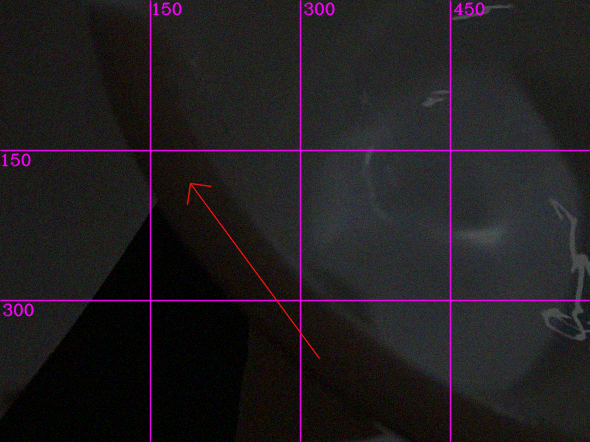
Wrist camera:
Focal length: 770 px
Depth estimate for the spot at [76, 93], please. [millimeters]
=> about 266 mm
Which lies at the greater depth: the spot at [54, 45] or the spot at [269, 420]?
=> the spot at [54, 45]
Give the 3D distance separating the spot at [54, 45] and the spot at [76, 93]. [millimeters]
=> about 21 mm
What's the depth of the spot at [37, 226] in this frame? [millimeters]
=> about 249 mm
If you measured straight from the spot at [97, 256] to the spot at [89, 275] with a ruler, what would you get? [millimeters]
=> about 6 mm
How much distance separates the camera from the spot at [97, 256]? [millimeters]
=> about 243 mm
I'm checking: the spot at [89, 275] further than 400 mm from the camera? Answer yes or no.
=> no
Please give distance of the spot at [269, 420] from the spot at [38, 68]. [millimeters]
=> about 141 mm
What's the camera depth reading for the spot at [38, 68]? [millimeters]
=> about 271 mm
